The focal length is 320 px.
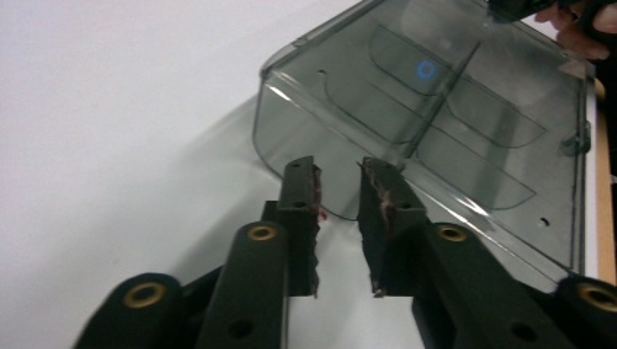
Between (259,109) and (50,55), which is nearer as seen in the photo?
(259,109)

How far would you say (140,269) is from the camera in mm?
110

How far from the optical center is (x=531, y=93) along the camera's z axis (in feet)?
0.73

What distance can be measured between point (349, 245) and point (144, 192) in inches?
3.43

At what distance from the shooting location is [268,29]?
8.29 inches

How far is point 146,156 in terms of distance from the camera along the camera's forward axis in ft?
0.44

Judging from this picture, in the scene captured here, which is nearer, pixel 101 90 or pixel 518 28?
pixel 101 90

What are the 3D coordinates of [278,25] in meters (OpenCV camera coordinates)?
(-0.021, -0.103, 0.216)

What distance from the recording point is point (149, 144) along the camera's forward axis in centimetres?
13.9

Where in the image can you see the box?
[437, 124]

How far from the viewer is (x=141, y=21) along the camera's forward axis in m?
0.18

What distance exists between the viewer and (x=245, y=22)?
20.9cm

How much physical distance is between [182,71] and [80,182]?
7.7 cm

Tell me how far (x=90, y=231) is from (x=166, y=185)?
0.101 ft

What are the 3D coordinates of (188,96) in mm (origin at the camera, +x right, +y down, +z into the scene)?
(-61, -40, 160)

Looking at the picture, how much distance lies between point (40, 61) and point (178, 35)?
6.8 centimetres

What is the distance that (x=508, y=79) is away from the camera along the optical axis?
22.5 centimetres

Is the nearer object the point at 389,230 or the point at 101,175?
the point at 389,230
